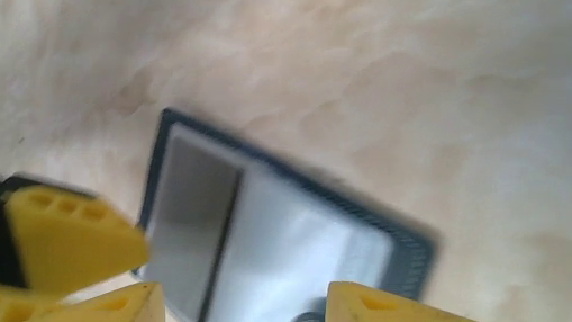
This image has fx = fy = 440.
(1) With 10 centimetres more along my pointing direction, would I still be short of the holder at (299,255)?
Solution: nope
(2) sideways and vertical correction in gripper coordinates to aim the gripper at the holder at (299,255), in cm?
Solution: right 2.2, then down 4.6
